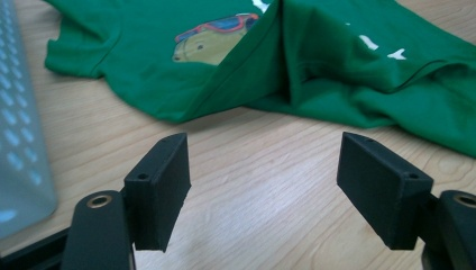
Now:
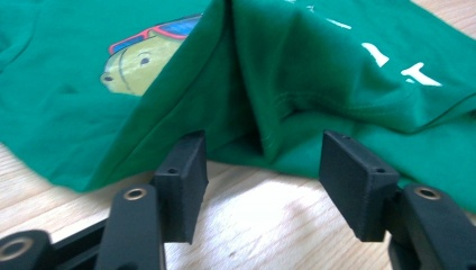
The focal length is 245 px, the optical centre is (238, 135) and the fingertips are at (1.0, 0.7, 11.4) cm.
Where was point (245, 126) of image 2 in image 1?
[276, 85]
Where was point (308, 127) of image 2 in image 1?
[318, 88]
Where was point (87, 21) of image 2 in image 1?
[155, 20]
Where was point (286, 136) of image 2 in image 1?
[304, 92]
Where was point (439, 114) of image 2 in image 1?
[408, 78]
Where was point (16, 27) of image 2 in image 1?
[110, 24]
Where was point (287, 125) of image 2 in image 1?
[305, 86]
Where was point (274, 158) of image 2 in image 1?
[297, 105]
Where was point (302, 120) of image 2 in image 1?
[314, 83]
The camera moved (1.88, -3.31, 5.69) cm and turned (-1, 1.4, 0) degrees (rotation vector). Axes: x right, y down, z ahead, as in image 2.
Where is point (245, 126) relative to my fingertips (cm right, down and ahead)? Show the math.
In image 1: (276, 85)
Lens distortion: small
With the camera's turn undone = (276, 85) rotated by (1, -1.4, 0) degrees = (270, 81)
Shift in y = 81 − 126 = -45 px
Pixels from centre = 81 − 135 = -54 px
Depth = (focal length × move down − pixels from centre × move ahead) ÷ shift = (245 × (-3.31) − (-54) × 5.69) ÷ (-45) = (-810.95 − (-307.26)) ÷ (-45) = -503.69 ÷ (-45) = 11.2 cm
Right of the camera = (x − centre x) × depth ÷ focal length = (245 − 238) × 11.2 ÷ 245 = 0.3 cm
Down from the camera = (y − centre y) × depth ÷ focal length = (126 − 135) × 11.2 ÷ 245 = -0.4 cm
From the fingertips = (right, down, depth) − fingertips = (0.3, -0.4, 11.2) − (1.0, 0.7, 11.4) = (-0.7, -1.1, -0.2) cm
Would the fingertips close on that exact spot? maybe
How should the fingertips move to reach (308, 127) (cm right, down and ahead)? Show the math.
In image 1: (318, 88)
Lens distortion: small
With the camera's turn undone = (318, 88) rotated by (1, -1.4, 0) degrees = (312, 84)
Shift in y = 84 − 127 = -43 px
Pixels from centre = 84 − 135 = -51 px
Depth = (focal length × move down − pixels from centre × move ahead) ÷ shift = (245 × (-3.31) − (-51) × 5.69) ÷ (-43) = (-810.95 − (-290.19)) ÷ (-43) = -520.76 ÷ (-43) = 12.1 cm
Right of the camera = (x − centre x) × depth ÷ focal length = (308 − 238) × 12.1 ÷ 245 = 3.5 cm
Down from the camera = (y − centre y) × depth ÷ focal length = (127 − 135) × 12.1 ÷ 245 = -0.4 cm
From the fingertips = (right, down, depth) − fingertips = (3.5, -0.4, 12.1) − (1.0, 0.7, 11.4) = (2.5, -1.1, 0.7) cm
Would the fingertips close on that exact spot? maybe
